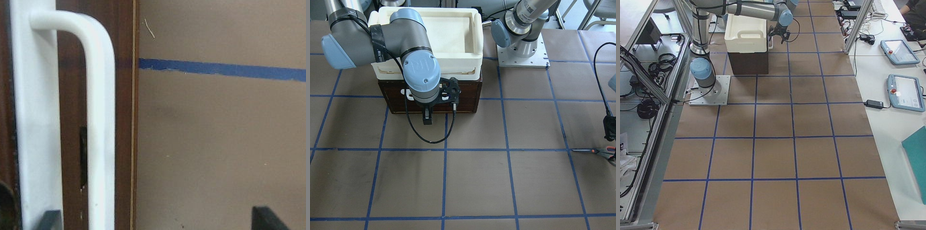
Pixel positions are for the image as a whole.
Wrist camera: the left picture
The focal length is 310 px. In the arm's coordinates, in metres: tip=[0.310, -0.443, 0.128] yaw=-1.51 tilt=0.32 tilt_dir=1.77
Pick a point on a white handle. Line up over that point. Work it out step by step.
White handle: pixel (99, 141)
Where the gripper would land: (190, 146)
Offset right in the picture ~ -0.014 m
Offset up in the picture ~ 0.047 m
Picture right, in the arm's axes = (cos(yaw), sin(yaw)) = (cos(-1.51), sin(-1.51)) = (0.061, -0.998)
Picture up, in the arm's axes = (-sin(yaw), cos(yaw)) = (0.998, 0.061)
Move = offset right * picture right + offset up * picture up = -0.014 * (0.061, -0.998) + 0.047 * (0.998, 0.061) = (0.046, 0.017) m
Goal = tip + move = (0.310, -0.443) + (0.046, 0.017) = (0.356, -0.426) m
Length of the move = sqrt(0.046**2 + 0.017**2) = 0.049 m
Lined up before the move (within 0.02 m)? 0.049 >= 0.02, so no
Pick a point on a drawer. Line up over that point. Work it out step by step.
Drawer: pixel (117, 6)
Where the gripper would land: (190, 146)
Offset right in the picture ~ -0.048 m
Offset up in the picture ~ 0.118 m
Picture right, in the arm's axes = (cos(yaw), sin(yaw)) = (cos(-1.51), sin(-1.51)) = (0.061, -0.998)
Picture up, in the arm's axes = (-sin(yaw), cos(yaw)) = (0.998, 0.061)
Move = offset right * picture right + offset up * picture up = -0.048 * (0.061, -0.998) + 0.118 * (0.998, 0.061) = (0.115, 0.055) m
Goal = tip + move = (0.310, -0.443) + (0.115, 0.055) = (0.425, -0.388) m
Length of the move = sqrt(0.115**2 + 0.055**2) = 0.127 m
Lined up before the move (within 0.02 m)? 0.127 >= 0.02, so no
